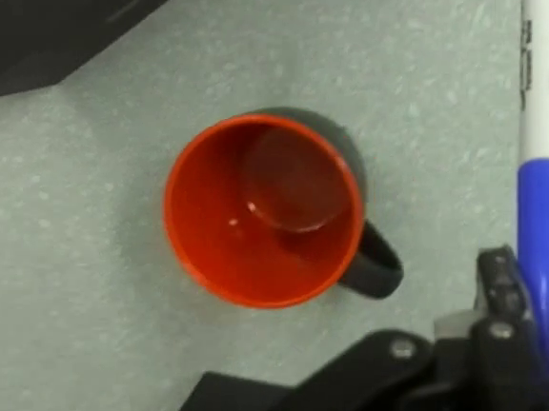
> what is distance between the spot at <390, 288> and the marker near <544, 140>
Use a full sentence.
The actual distance between the spot at <390, 288> and the marker near <544, 140> is close to 17.9 centimetres.
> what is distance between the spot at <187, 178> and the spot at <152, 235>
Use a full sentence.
The actual distance between the spot at <187, 178> and the spot at <152, 235> is close to 10.6 centimetres.
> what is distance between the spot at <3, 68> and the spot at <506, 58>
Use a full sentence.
The actual distance between the spot at <3, 68> and the spot at <506, 58> is close to 23.9 centimetres.
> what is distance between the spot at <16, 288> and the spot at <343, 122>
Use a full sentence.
The actual distance between the spot at <16, 288> and the spot at <343, 122> is close to 22.7 centimetres.
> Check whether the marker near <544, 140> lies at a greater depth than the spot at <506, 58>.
No.
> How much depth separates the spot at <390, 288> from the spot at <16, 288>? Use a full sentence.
Behind the spot at <390, 288>, at a greater camera distance, sits the spot at <16, 288>, by 12.6 centimetres.
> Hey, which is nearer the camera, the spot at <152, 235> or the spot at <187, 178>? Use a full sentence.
Comparing the spot at <152, 235> and the spot at <187, 178>, the smaller distance from the camera belongs to the spot at <187, 178>.
